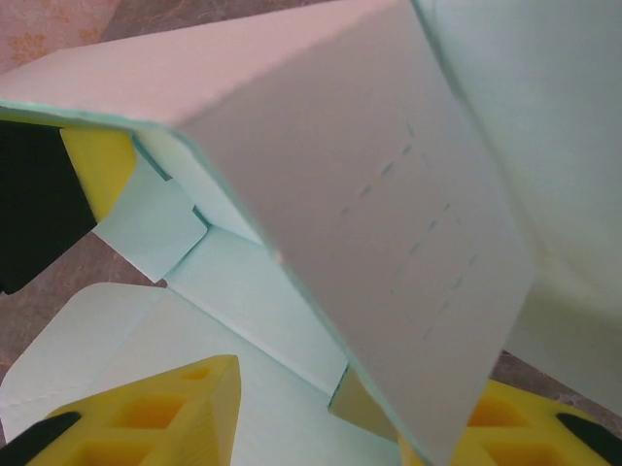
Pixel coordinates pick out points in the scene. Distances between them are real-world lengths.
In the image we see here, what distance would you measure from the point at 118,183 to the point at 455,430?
5.67 inches

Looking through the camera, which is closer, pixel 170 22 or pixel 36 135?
pixel 36 135

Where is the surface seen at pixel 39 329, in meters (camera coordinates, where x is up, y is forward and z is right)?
(-0.094, 0.353, -0.259)

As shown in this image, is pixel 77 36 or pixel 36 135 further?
pixel 77 36

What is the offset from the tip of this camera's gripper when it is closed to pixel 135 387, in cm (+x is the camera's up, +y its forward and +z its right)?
(0.4, -2.0, -3.5)

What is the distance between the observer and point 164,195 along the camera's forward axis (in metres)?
0.175

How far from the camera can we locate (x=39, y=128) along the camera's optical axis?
11.9 cm

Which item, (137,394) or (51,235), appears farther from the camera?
(51,235)

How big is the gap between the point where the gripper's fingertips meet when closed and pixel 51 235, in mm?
106

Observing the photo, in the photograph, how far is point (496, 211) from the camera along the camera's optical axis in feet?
0.222

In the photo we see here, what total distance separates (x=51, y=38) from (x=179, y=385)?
2.113 ft

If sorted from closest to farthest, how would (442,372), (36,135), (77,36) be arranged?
(442,372)
(36,135)
(77,36)

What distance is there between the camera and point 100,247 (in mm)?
352

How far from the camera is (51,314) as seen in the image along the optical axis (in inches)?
13.86

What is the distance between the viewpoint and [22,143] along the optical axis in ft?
0.385

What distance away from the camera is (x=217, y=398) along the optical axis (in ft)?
0.247

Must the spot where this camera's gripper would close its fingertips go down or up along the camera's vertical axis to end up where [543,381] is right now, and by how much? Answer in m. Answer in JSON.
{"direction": "down", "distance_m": 0.033}

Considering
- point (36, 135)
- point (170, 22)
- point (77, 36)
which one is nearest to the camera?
point (36, 135)

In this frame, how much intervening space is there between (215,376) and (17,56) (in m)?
0.627

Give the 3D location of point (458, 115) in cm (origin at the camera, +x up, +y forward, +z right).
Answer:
(1.9, 6.2, 2.4)

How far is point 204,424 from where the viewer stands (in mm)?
67

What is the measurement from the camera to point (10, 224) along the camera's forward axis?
0.399 feet

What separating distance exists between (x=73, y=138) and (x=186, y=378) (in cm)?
9.7

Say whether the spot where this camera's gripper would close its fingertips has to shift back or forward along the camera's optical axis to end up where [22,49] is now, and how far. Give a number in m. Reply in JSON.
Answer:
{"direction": "forward", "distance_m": 0.413}

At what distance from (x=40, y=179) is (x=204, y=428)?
4.12 inches

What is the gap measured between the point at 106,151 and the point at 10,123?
32mm

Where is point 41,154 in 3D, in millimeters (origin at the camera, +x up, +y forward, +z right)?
(24, 122, -89)
